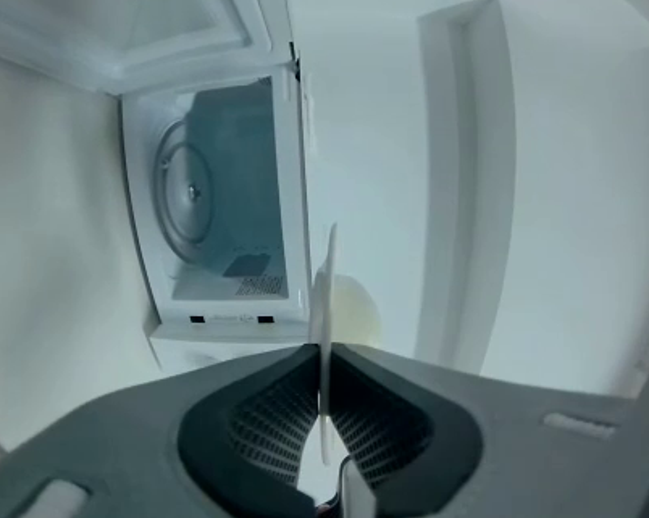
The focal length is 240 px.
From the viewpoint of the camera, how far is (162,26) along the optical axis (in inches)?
5.05

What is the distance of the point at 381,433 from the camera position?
0.253 feet

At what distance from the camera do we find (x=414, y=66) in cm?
49.8

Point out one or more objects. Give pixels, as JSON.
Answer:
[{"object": "glass turntable", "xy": [186, 192]}, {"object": "plate", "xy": [326, 278]}]

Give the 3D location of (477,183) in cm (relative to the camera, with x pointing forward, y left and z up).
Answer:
(60.3, -43.6, 20.8)

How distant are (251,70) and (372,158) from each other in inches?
16.68

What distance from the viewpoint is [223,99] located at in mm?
370

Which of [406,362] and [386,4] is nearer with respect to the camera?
[406,362]

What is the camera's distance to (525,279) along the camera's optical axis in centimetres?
54.7

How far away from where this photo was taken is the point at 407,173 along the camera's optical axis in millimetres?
598

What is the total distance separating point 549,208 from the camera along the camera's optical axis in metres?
0.482

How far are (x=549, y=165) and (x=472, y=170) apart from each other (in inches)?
8.23

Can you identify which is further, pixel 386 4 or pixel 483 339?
pixel 483 339

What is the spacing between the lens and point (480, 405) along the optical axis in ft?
0.186

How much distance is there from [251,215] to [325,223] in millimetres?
199

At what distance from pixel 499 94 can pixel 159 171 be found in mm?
725

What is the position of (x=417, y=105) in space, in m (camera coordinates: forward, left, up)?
(0.535, -0.244, 0.396)

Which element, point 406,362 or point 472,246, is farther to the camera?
point 472,246
